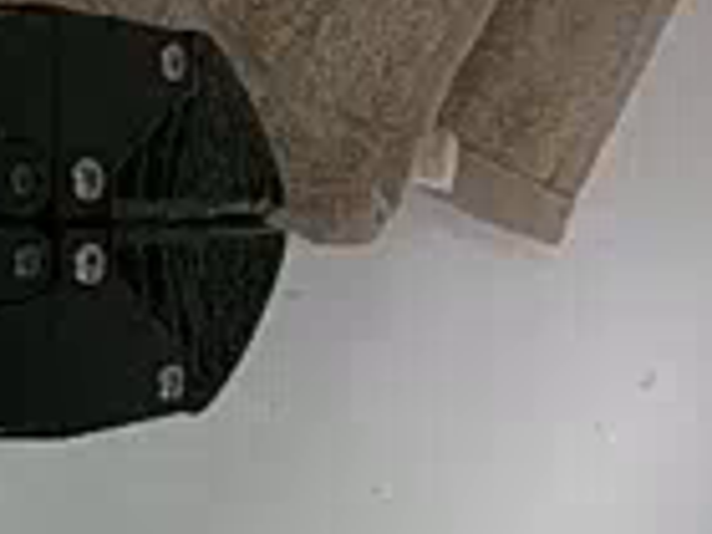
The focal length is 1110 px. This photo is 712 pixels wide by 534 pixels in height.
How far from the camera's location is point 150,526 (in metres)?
0.308

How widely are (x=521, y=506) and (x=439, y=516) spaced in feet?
0.082

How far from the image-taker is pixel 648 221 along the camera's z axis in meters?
0.313

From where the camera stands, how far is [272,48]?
0.248 meters

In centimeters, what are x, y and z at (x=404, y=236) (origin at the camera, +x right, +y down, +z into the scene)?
(1.3, -0.8, 29.8)

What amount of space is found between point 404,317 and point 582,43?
0.288 feet

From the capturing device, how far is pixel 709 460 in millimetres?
342

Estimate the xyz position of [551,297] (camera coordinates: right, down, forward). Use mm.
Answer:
(55, 9, 313)

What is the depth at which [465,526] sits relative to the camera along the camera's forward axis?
33.0 cm

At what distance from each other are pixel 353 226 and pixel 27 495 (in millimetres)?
109

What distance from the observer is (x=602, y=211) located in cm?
30.9

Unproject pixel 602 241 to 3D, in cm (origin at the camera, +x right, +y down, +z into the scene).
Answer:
(7.0, -0.7, 31.2)

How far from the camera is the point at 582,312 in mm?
317

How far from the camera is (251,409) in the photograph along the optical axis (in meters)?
0.304

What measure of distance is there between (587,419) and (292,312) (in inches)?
3.74

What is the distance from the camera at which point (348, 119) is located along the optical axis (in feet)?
0.820
